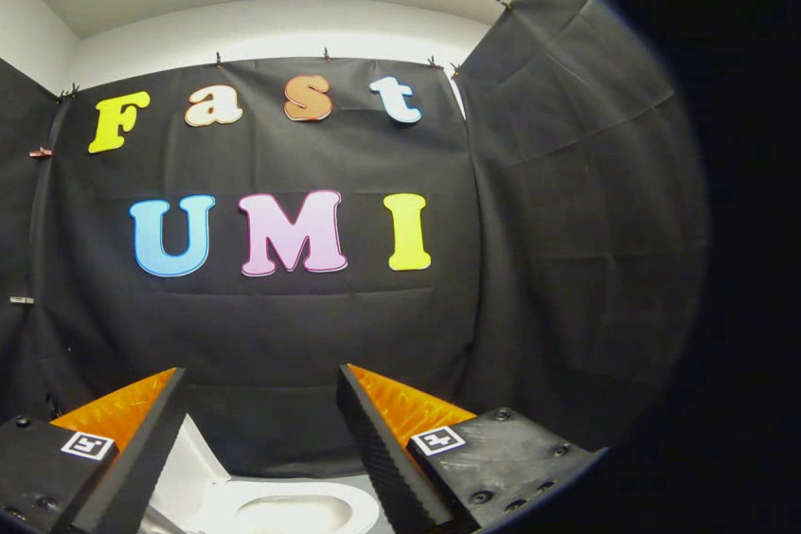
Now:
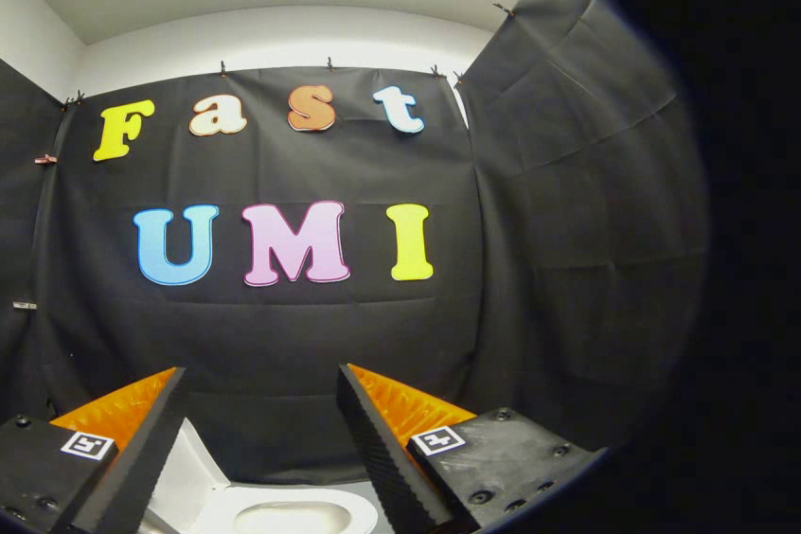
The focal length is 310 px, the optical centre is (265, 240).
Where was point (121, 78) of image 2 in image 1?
[116, 70]
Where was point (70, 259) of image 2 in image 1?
[66, 253]
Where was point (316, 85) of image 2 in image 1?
[313, 76]
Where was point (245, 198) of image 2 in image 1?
[242, 188]
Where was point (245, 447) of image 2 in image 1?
[245, 440]
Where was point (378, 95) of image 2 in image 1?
[374, 85]
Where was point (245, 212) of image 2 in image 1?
[242, 202]
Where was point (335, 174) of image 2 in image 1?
[332, 164]
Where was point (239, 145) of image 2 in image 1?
[235, 135]
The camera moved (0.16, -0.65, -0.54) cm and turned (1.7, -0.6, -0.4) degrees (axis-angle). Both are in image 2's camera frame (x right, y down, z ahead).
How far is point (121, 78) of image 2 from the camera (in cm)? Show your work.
Same point in image 1: (116, 70)
Lens distortion: too large to triangulate
Estimated depth ≈ 189.6 cm
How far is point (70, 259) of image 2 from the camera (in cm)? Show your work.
Same point in image 1: (66, 253)
Lens distortion: too large to triangulate
Estimated depth ≈ 108.9 cm
